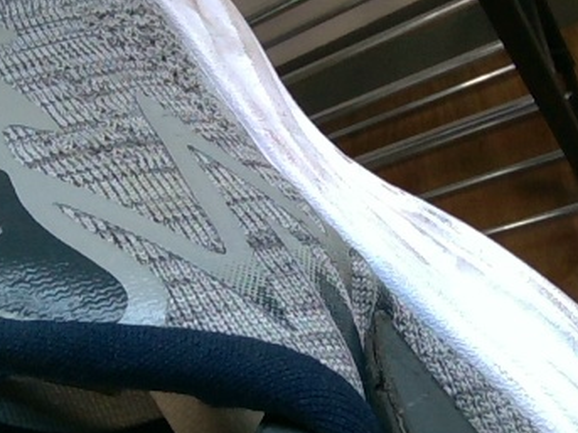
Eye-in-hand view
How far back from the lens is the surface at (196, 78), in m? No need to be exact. 0.14 m
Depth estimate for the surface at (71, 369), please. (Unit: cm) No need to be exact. 7 cm
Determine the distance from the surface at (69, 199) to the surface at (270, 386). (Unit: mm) 39 mm
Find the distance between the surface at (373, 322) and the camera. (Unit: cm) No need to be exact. 9 cm
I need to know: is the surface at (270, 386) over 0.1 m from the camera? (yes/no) No
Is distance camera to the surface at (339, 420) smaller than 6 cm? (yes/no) No
